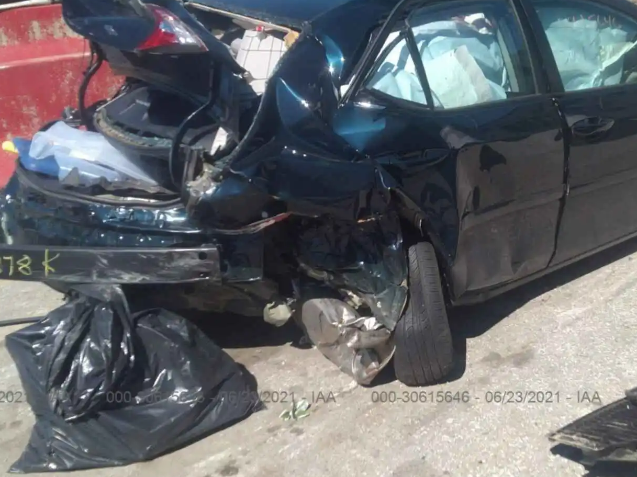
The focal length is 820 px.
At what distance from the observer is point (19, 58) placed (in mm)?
12338

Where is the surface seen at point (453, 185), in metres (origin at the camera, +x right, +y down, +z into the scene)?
(0.55, -0.22, 3.35)

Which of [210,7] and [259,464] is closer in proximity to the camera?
[259,464]

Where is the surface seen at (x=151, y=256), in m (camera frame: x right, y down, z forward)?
(-0.64, 0.07, 3.22)

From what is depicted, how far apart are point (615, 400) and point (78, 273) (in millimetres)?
2240

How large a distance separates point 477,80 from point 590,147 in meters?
0.70

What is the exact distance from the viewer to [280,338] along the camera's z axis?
407 centimetres

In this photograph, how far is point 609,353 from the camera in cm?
378

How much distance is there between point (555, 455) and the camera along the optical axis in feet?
10.3

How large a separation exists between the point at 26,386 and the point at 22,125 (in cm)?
367

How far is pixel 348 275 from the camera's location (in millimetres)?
3401

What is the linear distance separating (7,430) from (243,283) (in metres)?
1.17

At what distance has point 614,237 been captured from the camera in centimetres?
428

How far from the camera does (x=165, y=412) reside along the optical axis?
10.6ft

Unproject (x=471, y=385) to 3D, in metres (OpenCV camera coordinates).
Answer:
(0.67, 0.64, 3.60)

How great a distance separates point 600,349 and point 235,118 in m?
2.03

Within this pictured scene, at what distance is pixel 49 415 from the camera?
324cm

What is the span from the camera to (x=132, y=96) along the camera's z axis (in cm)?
395

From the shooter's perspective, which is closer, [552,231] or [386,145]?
[386,145]

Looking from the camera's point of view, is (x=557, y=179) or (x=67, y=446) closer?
(x=67, y=446)

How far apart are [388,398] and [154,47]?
5.68ft
